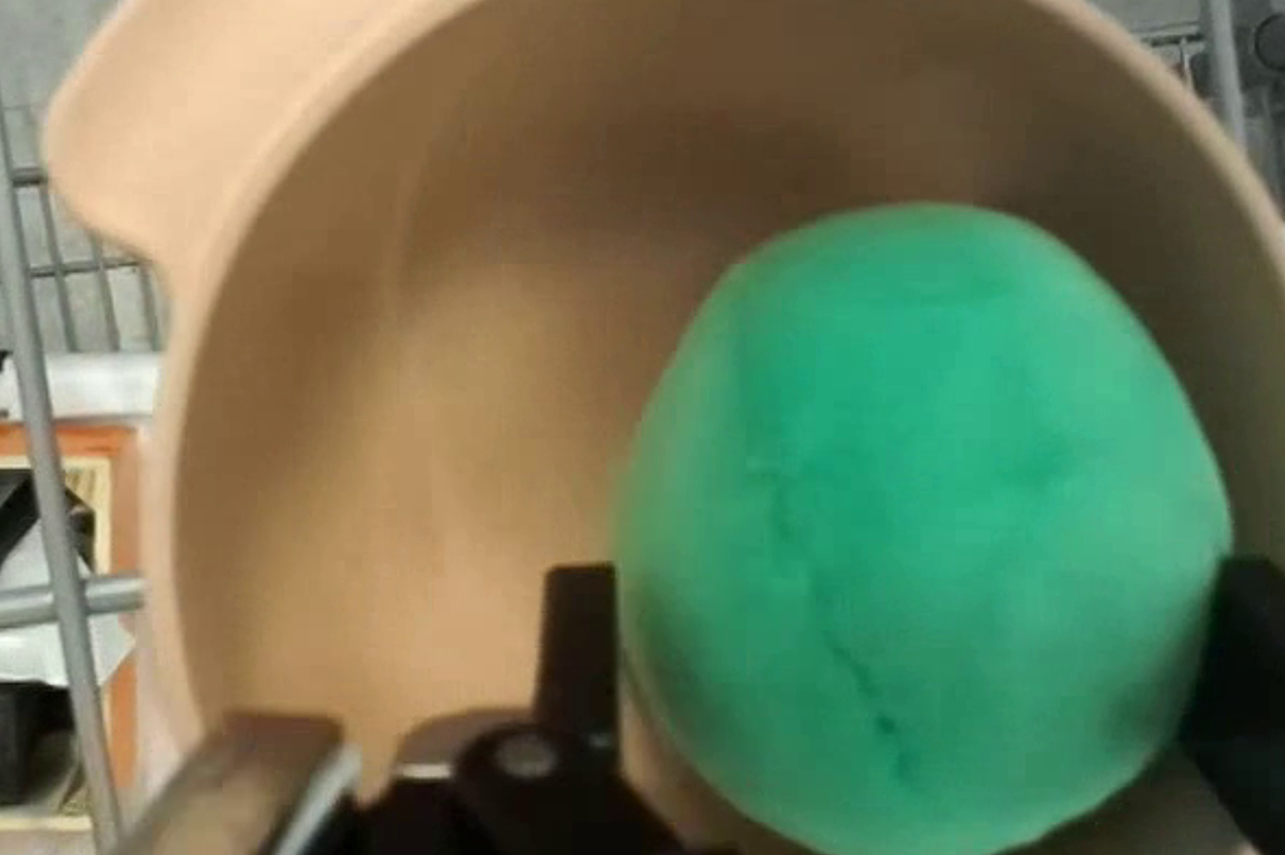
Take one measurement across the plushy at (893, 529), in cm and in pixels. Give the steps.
Real size ≈ 6.0 cm
Edge pixels: (633, 449), (1200, 624)
Size in the image = √((1200 − 633)² + (624 − 449)²) = 593 px
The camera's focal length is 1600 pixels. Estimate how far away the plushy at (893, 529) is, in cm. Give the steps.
Distance from the camera = focal length × real size / size in the image = 1600 × 6.0 / 593 = 16.2 cm
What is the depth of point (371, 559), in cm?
19.7
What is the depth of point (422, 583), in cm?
20.0
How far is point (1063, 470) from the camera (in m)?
0.15
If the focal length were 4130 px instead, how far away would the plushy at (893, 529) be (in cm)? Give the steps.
Distance from the camera = focal length × real size / size in the image = 4130 × 6.0 / 593 = 41.8 cm
